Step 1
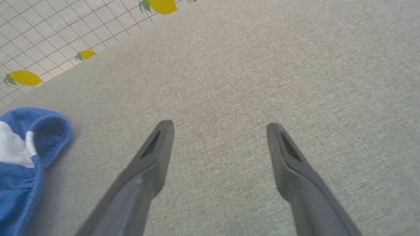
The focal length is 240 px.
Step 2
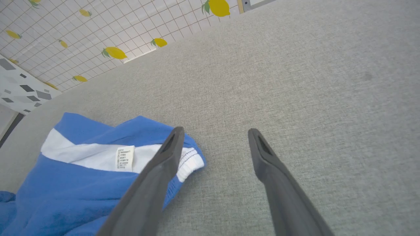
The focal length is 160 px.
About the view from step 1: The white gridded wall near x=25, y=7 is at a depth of 70.1 centimeters.
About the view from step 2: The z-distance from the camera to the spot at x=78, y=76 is 97.2 centimeters.
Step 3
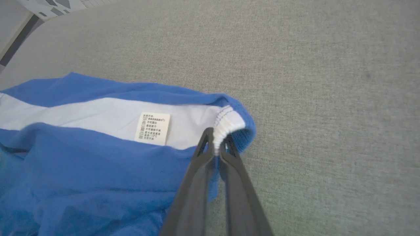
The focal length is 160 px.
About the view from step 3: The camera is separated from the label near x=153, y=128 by 13.7 centimeters.
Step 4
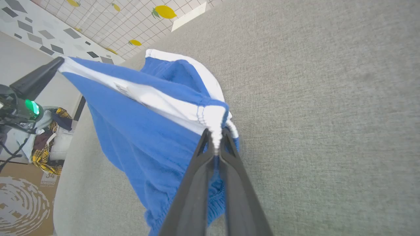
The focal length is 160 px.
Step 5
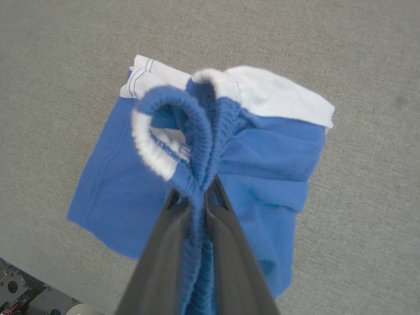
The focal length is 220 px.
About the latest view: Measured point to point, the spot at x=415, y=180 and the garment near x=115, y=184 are 26.0 centimeters apart.
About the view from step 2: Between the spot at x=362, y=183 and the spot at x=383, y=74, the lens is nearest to the spot at x=362, y=183.
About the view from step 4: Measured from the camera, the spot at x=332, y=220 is 10.6 centimeters away.
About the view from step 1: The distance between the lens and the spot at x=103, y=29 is 80.5 centimeters.
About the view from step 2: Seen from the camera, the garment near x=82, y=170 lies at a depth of 18.4 centimeters.
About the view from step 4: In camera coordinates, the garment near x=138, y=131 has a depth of 14.3 centimeters.
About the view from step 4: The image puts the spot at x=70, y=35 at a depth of 100.3 centimeters.
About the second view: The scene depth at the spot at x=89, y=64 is 91.2 centimeters.
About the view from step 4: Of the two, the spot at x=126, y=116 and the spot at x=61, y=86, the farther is the spot at x=61, y=86.
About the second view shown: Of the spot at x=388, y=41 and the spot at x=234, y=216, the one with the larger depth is the spot at x=388, y=41.
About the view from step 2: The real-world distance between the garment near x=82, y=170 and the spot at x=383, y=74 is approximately 32.9 centimeters.
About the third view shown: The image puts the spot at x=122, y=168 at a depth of 12.6 centimeters.
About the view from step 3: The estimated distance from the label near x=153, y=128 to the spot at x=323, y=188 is 13.3 centimeters.
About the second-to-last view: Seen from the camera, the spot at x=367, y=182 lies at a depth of 10.2 centimeters.
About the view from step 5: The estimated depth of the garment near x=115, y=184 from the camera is 19.2 centimeters.
